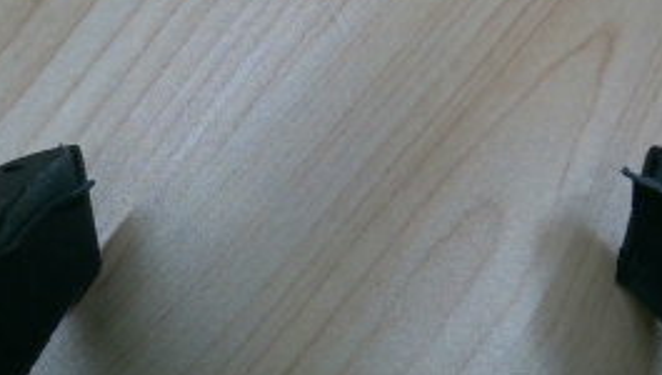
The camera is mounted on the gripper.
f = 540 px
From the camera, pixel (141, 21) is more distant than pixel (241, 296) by 2.0cm.
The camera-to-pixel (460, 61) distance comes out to 11.3cm.
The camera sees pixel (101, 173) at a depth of 10.2cm.
